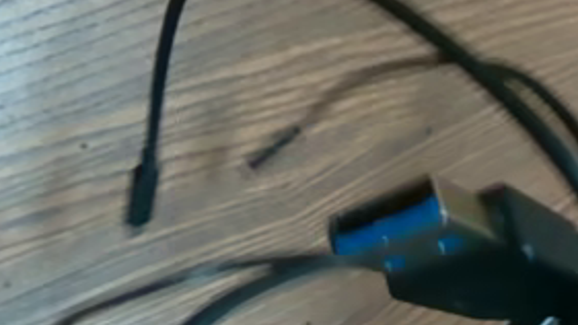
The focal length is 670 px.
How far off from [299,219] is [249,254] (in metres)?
0.04

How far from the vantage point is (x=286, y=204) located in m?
0.39

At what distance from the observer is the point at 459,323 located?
0.46 metres

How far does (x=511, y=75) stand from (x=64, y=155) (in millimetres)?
313

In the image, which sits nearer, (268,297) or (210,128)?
(210,128)

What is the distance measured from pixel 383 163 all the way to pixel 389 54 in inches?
2.70

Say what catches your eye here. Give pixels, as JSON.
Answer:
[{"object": "USB plug", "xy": [437, 239]}]

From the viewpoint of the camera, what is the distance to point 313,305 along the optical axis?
40.3 centimetres

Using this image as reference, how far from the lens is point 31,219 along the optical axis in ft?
1.04

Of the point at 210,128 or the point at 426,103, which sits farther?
the point at 426,103

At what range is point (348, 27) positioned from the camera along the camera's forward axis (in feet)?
1.33

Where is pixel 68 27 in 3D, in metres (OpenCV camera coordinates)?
(-0.109, -0.066, 0.320)

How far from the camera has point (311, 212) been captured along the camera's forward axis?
0.40 meters

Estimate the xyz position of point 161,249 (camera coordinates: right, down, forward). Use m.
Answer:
(-0.067, 0.045, 0.352)

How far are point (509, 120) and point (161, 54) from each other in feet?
0.85

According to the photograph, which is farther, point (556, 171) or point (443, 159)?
point (556, 171)

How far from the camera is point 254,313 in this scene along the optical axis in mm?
383

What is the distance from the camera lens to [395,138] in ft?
1.40
